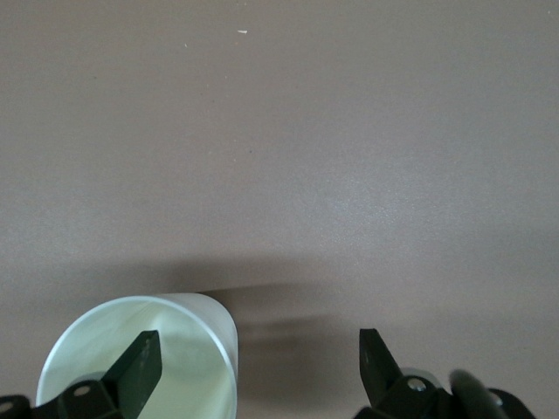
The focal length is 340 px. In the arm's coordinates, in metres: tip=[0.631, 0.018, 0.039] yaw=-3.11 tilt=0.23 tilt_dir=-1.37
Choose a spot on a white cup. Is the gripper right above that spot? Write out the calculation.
White cup: at (196, 386)
Spot straight below the gripper: (266, 316)
Gap right in the image ≈ -0.042 m
Gap up in the image ≈ -0.042 m
Image right, in the arm's axes = (cos(yaw), sin(yaw)) = (cos(-3.11), sin(-3.11)) = (-1.000, -0.032)
Image up, in the arm's axes = (-sin(yaw), cos(yaw)) = (0.032, -1.000)
Move = gap right × image right + gap up × image up = -0.042 × (-1.000, -0.032) + (-0.042) × (0.032, -1.000) = (0.041, 0.043) m
Target = tip + move = (0.631, 0.018) + (0.041, 0.043) = (0.672, 0.061) m
Distance to move = √(0.041² + 0.043²) = 0.059 m
Lined up (within 0.02 m)? 0.059 ≥ 0.02, so no
